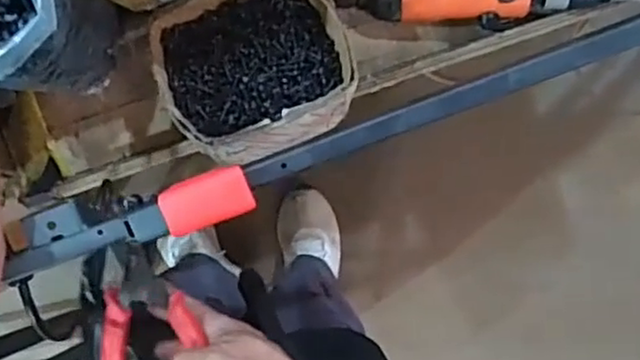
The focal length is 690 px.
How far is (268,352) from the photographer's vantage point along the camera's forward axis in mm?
476

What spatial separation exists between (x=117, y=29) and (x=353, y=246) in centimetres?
83.9

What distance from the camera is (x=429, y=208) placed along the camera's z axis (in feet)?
4.45

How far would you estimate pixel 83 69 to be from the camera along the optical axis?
0.57m

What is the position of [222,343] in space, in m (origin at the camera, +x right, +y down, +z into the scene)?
(-0.070, 0.115, 0.482)

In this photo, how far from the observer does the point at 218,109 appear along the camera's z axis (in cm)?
61.0

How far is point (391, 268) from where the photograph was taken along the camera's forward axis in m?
1.37

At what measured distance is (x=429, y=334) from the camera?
136.2 centimetres

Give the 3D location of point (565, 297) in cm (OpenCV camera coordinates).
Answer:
(50.6, 24.4, 149.5)

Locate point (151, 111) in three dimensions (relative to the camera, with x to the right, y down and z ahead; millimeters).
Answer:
(-170, -69, 678)

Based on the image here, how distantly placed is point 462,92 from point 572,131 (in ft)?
3.26

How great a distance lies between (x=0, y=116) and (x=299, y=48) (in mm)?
302

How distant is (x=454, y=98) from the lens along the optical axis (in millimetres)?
434

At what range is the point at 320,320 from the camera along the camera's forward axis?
1143mm

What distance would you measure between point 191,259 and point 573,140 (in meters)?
0.75

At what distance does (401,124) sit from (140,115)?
1.108ft

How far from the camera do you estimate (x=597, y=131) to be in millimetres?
1341

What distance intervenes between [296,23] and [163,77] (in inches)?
5.05
